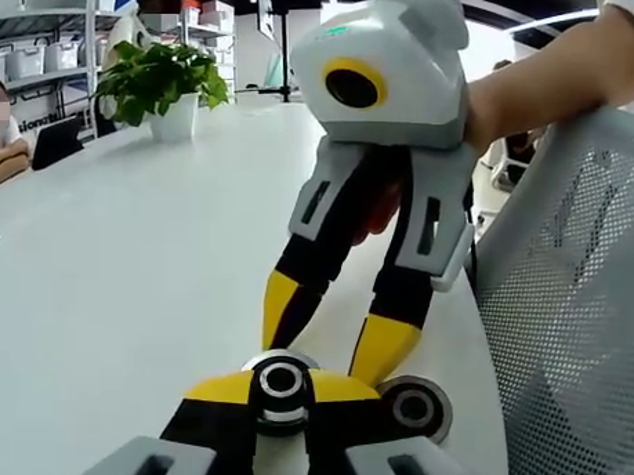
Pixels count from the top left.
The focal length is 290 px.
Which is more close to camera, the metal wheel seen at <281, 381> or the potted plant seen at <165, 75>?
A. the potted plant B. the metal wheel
B
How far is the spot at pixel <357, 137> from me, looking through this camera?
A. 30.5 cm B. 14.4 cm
B
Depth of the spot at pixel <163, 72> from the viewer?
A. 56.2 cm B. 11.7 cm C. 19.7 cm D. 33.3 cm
A
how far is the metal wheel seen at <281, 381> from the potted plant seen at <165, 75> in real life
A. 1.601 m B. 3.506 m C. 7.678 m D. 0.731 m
D
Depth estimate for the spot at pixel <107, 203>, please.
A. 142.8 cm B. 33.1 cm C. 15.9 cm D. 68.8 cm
B
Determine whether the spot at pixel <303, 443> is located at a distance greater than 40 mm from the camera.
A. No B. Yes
B
